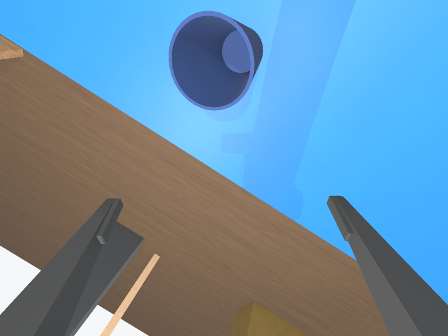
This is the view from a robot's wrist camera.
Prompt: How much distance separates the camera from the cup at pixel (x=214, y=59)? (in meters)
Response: Approx. 0.261 m

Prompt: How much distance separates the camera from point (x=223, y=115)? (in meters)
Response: Approx. 0.323 m

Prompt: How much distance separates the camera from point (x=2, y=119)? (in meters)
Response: Approx. 1.928 m

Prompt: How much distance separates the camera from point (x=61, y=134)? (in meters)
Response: Approx. 1.792 m

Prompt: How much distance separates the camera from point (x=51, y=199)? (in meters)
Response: Approx. 2.373 m

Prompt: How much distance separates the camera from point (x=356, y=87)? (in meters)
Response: Approx. 0.256 m

